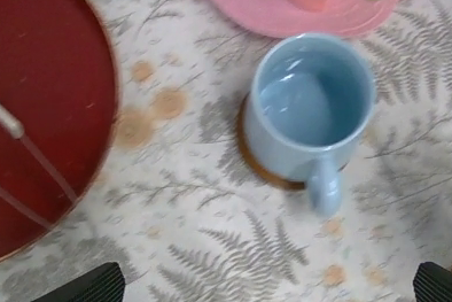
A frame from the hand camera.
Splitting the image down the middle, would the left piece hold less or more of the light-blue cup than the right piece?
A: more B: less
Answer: B
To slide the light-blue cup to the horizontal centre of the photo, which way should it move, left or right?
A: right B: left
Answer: B
